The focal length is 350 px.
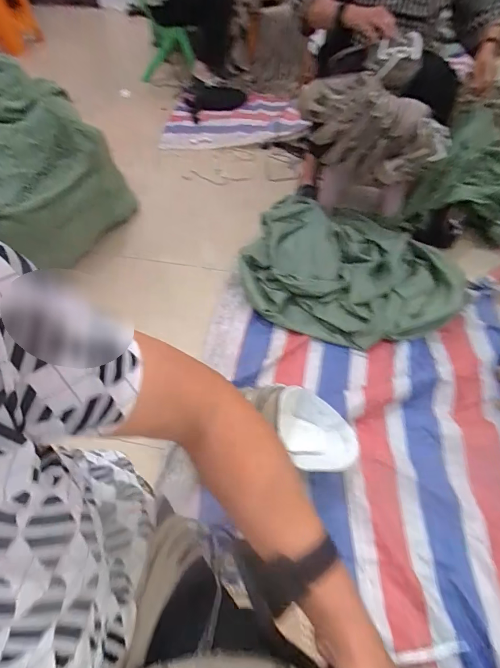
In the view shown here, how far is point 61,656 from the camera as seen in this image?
202 millimetres

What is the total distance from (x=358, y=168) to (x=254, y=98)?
1.066 m

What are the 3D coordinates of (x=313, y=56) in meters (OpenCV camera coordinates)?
(0.299, -1.297, 1.649)

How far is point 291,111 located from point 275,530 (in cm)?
208.6

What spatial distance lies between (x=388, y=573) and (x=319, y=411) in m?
0.324

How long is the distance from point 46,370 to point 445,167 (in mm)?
1482

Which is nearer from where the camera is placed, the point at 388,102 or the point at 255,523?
the point at 255,523

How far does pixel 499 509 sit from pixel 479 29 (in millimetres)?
1486

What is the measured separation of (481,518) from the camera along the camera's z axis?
717 millimetres

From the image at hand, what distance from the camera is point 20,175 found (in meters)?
0.945

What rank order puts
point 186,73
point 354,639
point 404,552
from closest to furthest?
point 354,639, point 404,552, point 186,73

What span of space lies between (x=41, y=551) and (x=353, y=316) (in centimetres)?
90.9

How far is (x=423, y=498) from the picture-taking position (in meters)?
0.747

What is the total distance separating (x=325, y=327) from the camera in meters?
0.994

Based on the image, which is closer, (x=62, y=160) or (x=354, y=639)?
(x=354, y=639)

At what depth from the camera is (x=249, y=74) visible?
6.241 ft

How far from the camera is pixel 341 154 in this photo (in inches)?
41.55

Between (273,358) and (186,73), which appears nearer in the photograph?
(273,358)

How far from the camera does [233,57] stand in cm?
196.1

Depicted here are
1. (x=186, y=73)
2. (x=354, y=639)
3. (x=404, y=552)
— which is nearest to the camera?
(x=354, y=639)

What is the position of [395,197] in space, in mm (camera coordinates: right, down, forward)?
(623, -584, 1507)

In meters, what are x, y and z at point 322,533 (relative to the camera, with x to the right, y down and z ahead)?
(0.058, 0.160, 0.283)

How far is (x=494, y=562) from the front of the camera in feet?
2.211
